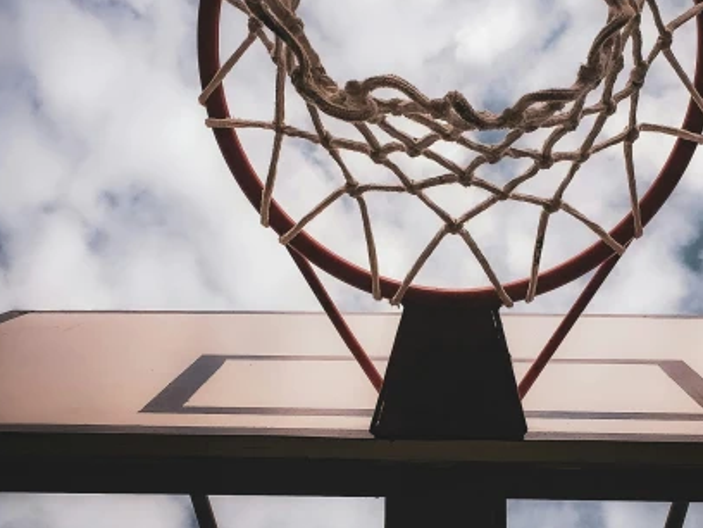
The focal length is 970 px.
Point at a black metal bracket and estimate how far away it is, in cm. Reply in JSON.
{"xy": [448, 378], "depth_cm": 84.2}
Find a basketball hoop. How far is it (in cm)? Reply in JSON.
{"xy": [457, 116], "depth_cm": 82.5}
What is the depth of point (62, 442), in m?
0.85
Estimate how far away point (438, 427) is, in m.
0.84
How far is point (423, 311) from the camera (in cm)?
86.2
